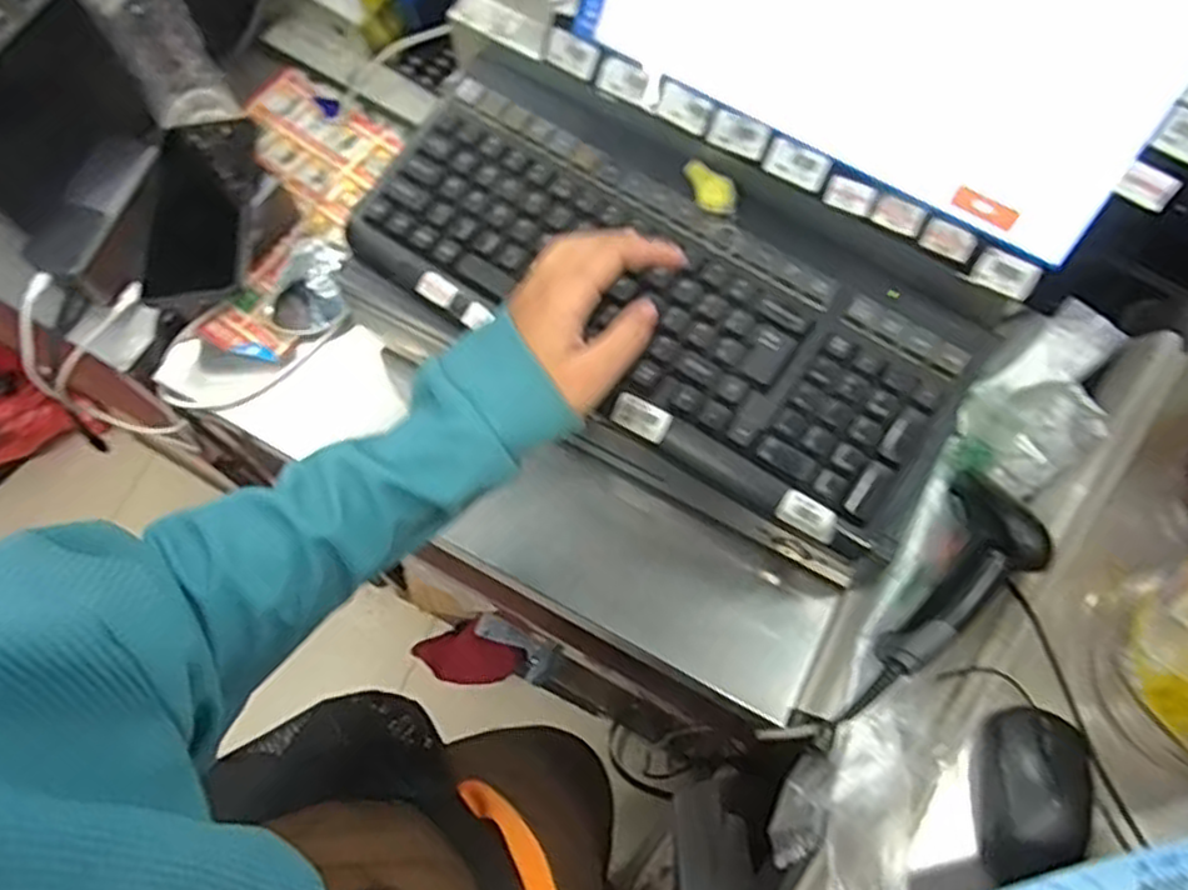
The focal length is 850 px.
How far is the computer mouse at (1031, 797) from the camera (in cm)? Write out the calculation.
Edges: (1031, 706), (1031, 877)
True size ≈ 10.7 cm
Size in pixels = 877 − 706 = 171 px
Distance = focal length × true size / size in pixels = 850 × 10.7 / 171 = 53.2 cm
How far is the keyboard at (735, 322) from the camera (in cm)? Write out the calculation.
Edges: (381, 175), (915, 450)
True size ≈ 37.4 cm
Size in pixels = √((915 − 381)² + (450 − 175)²) = 601 px
Distance = focal length × true size / size in pixels = 850 × 37.4 / 601 = 52.9 cm
